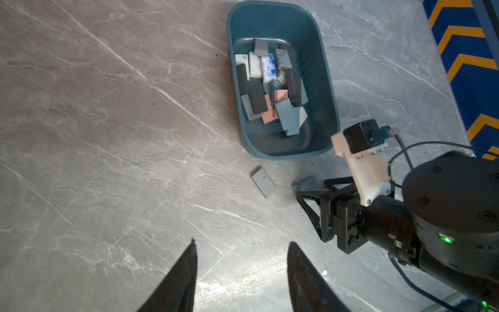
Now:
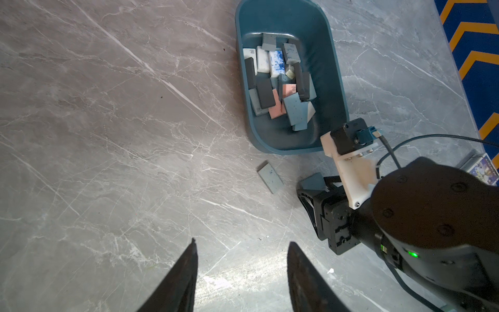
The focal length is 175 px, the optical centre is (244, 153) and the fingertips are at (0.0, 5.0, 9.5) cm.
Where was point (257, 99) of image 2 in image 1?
[250, 105]
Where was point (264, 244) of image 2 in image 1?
[258, 248]
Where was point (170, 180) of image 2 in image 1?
[163, 186]
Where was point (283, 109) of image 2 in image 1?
[275, 114]
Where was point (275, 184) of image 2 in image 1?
[269, 188]
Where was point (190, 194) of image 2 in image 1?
[184, 201]
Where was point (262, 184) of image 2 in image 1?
[256, 189]
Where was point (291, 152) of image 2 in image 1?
[284, 156]
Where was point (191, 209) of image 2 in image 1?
[185, 216]
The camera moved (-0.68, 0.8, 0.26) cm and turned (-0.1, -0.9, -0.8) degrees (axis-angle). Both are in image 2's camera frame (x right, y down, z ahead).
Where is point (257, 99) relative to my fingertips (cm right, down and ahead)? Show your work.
In image 1: (250, 105)
Lens distortion: small
Without the rotation = (250, 105) rotated by (0.1, 0.9, 0.8) degrees = (253, 105)
Disparity in y = 105 - 99 = 6 px, too small to triangulate
Depth by eye ≈ 30.6 cm
Right of the camera ≈ 2.4 cm
Down from the camera ≈ -8.8 cm
From the fingertips = (right, down, depth) - fingertips = (2.4, -8.8, 30.6) - (0.0, 5.0, 9.5) = (2.4, -13.8, 21.1) cm
Between the fingers? no
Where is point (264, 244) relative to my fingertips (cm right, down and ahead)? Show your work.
In image 1: (258, 248)
Lens distortion: small
Without the rotation = (258, 248) rotated by (0.1, 0.9, 0.8) degrees = (259, 248)
Disparity in x = 259 - 264 = -5 px, too small to triangulate
Depth by eye ≈ 28.6 cm
Right of the camera ≈ 3.3 cm
Down from the camera ≈ 14.0 cm
From the fingertips = (right, down, depth) - fingertips = (3.3, 14.0, 28.6) - (0.0, 5.0, 9.5) = (3.3, 9.0, 19.1) cm
Between the fingers? no
